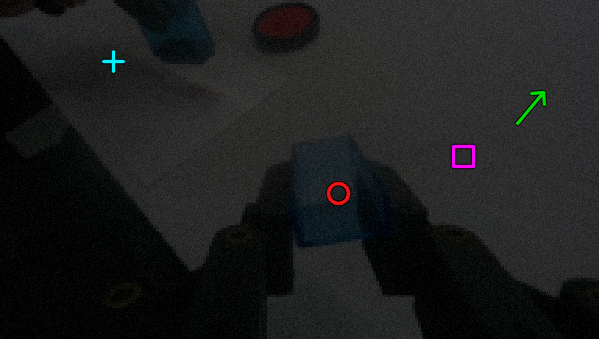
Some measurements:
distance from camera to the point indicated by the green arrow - 227mm
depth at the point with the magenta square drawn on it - 207mm
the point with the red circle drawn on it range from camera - 88mm
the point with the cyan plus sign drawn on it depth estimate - 336mm
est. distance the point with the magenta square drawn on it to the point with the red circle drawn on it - 157mm
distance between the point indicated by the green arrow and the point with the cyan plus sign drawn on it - 406mm
